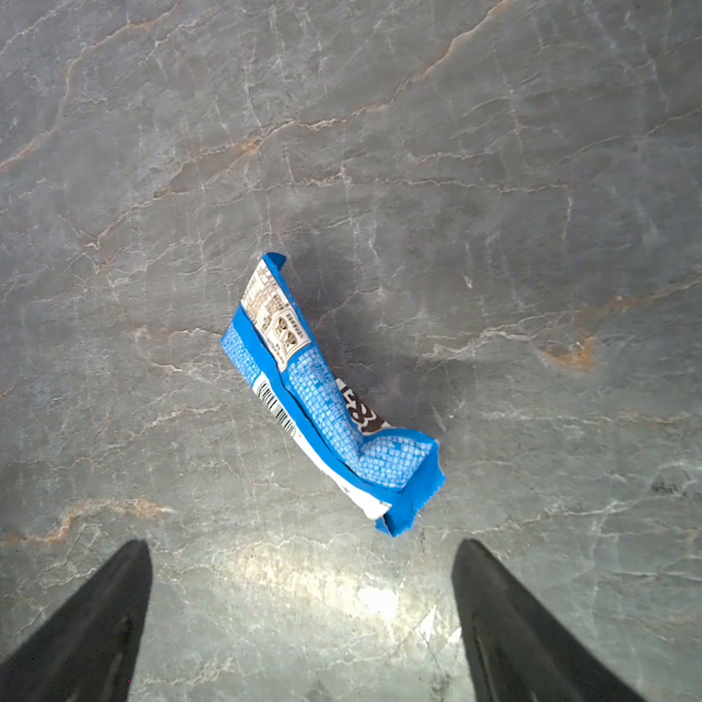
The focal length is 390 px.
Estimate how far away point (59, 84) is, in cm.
28.1
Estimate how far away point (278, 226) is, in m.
0.21
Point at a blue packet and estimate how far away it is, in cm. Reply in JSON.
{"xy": [378, 459], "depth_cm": 14.6}
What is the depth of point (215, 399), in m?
0.22
